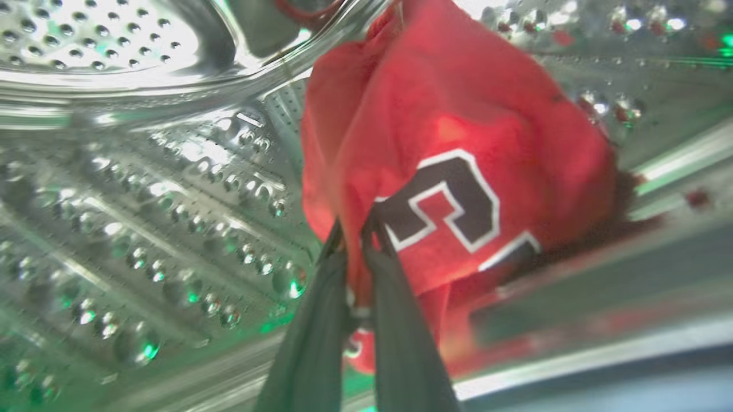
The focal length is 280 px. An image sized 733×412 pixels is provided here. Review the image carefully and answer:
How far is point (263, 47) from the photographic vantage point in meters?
0.28

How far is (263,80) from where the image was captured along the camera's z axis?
298 mm

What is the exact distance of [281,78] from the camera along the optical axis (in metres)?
0.30

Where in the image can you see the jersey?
(458, 142)

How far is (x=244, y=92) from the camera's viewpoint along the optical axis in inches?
11.63

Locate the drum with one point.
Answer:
(142,172)

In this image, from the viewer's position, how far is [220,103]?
29.1 centimetres

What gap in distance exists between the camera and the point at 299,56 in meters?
0.29

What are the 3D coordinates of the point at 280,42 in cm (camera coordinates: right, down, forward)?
(-8.7, -16.1, 28.6)

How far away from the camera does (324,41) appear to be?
0.943ft

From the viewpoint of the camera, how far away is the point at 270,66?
296 millimetres
